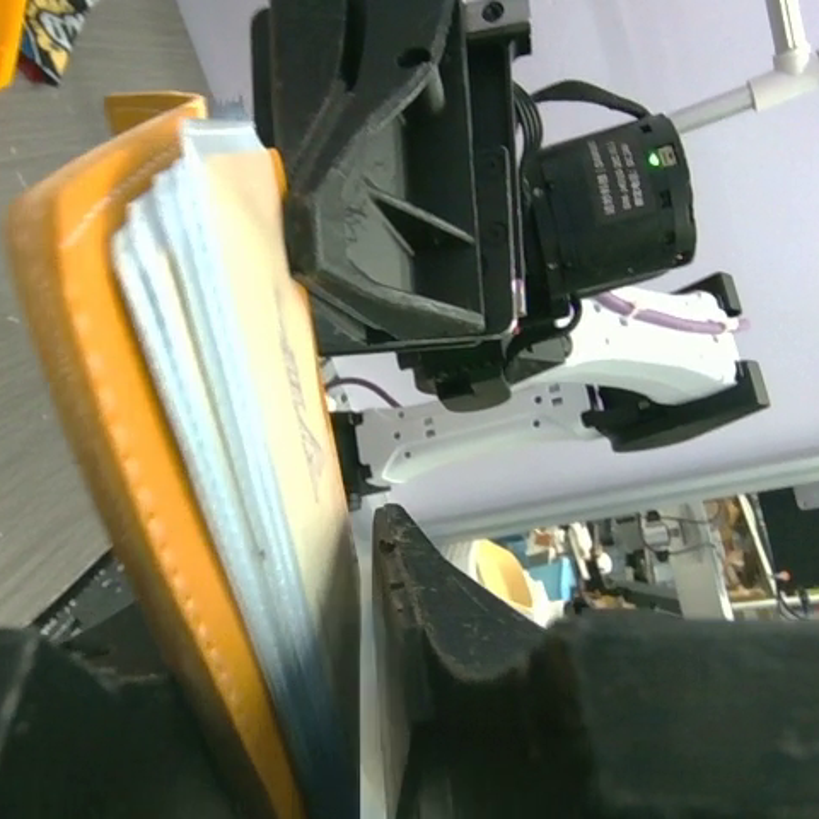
**Question:** how much distance between gripper fingers and the orange cover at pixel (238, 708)
(in centimetres) No need to be exact.
**Answer:** ~8 cm.

